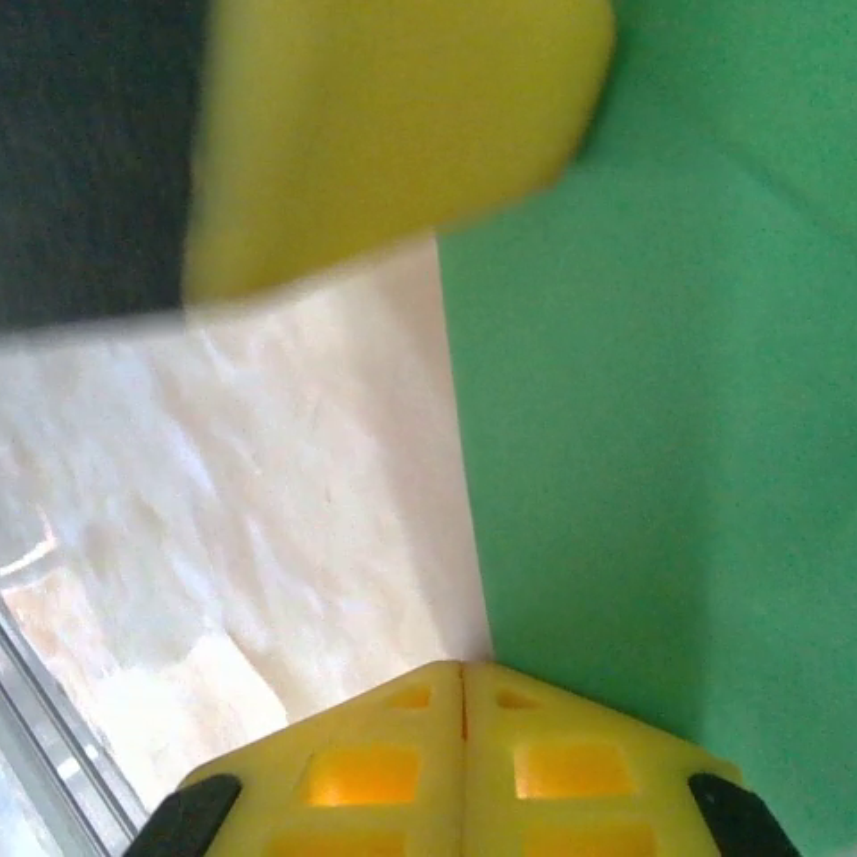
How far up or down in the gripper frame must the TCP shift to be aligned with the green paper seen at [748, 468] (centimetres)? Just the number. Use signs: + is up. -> 4.2
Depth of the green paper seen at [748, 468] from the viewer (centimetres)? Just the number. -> 6.5
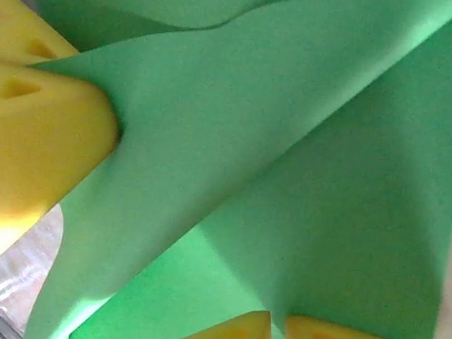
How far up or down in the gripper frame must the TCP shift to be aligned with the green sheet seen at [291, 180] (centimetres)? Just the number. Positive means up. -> 3.9
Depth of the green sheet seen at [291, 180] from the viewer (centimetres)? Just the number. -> 7.3
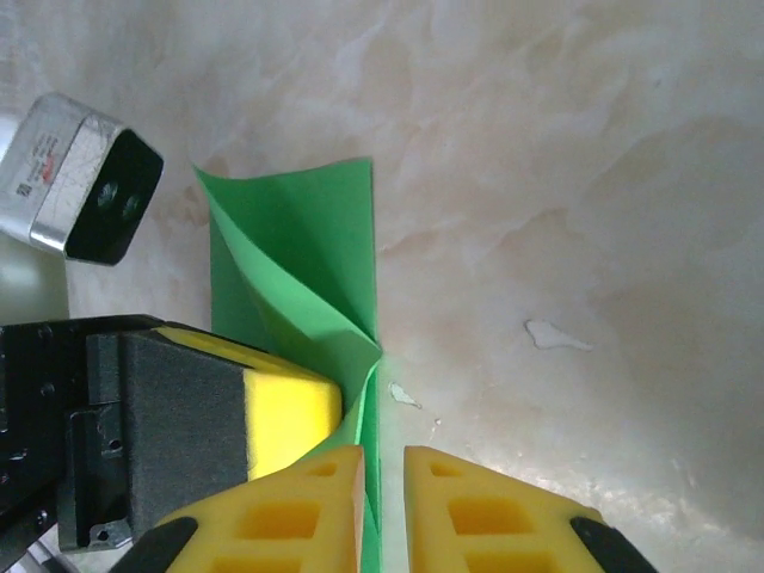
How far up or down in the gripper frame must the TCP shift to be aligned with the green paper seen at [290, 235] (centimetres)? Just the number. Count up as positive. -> 1.5
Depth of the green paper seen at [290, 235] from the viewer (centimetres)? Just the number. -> 17.4
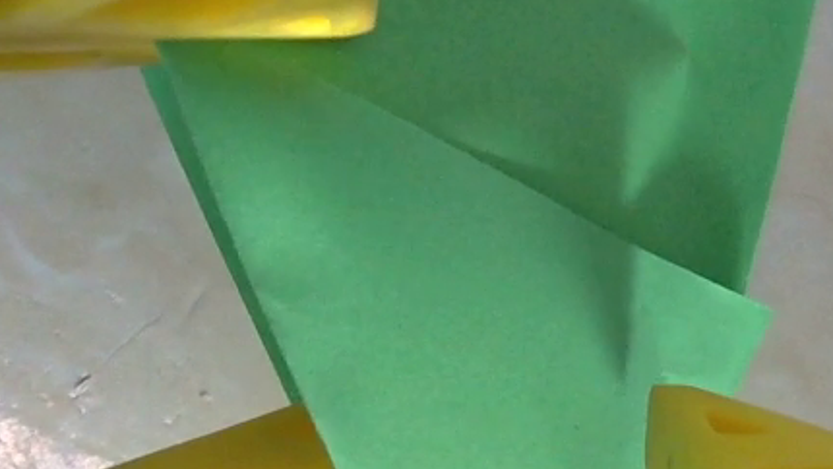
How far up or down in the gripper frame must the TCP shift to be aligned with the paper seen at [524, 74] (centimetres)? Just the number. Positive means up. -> 3.2
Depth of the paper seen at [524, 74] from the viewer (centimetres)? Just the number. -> 11.2
